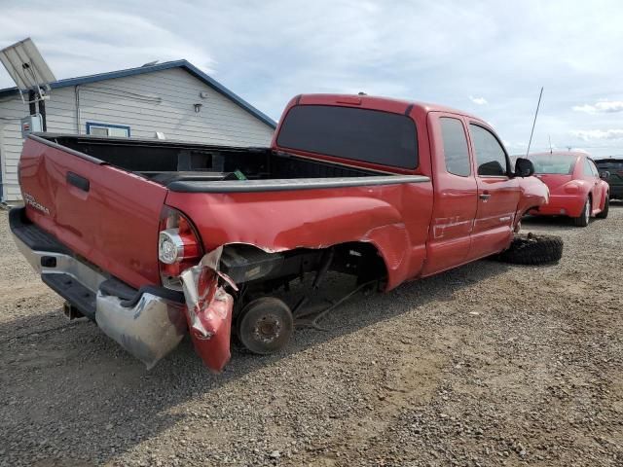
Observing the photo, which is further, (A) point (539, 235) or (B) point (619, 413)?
(A) point (539, 235)

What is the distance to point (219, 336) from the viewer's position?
8.16 ft

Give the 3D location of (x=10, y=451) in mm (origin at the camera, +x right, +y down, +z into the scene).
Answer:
(-1467, 1064, 2373)

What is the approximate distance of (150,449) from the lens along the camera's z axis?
242 centimetres

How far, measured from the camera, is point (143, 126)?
1445 centimetres

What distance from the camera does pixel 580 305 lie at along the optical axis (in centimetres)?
471

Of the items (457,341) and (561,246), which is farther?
(561,246)

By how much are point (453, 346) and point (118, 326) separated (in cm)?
242

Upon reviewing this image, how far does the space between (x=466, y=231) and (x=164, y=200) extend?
3206mm

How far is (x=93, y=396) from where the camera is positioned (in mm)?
2900

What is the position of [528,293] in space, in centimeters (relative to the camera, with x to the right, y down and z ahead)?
(227, 63, 511)

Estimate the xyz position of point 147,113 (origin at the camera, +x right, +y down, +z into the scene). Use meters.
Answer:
(-4.89, -3.59, 14.53)

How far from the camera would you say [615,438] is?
101 inches

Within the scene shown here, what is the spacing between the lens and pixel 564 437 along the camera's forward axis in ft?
8.47

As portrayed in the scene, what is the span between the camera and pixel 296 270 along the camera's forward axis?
3498mm

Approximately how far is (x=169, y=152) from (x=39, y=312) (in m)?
1.84

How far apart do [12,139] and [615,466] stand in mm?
13556

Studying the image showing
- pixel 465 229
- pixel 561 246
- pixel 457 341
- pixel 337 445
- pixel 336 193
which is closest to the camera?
pixel 337 445

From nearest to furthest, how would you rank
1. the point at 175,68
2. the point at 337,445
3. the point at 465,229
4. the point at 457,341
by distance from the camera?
the point at 337,445, the point at 457,341, the point at 465,229, the point at 175,68

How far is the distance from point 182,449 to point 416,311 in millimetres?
2627

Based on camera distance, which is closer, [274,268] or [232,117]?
[274,268]

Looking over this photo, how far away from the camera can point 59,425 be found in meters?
2.61

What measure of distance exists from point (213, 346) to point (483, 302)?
3177mm
